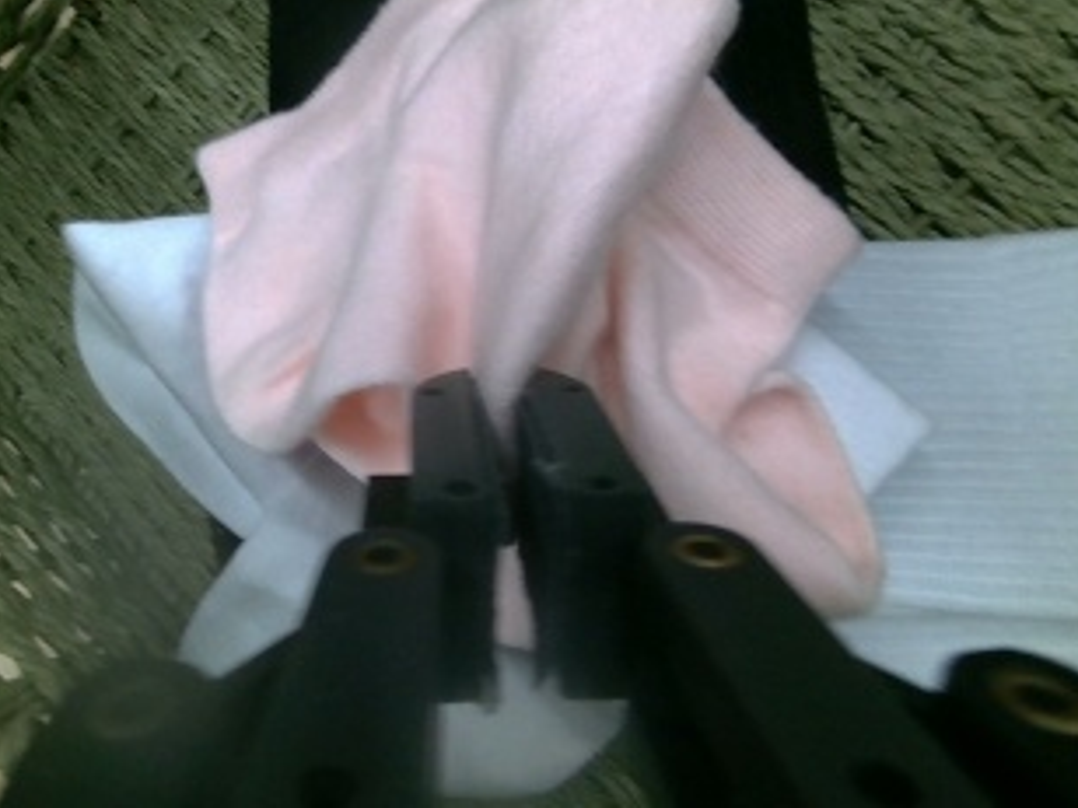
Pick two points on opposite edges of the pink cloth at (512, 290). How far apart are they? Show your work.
Physical size ≈ 10.0 cm
Endpoints: (208, 290), (817, 290)
Size in pixels = 817 − 208 = 609 px
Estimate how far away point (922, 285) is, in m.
0.143
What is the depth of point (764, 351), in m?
0.099
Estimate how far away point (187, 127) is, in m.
0.195
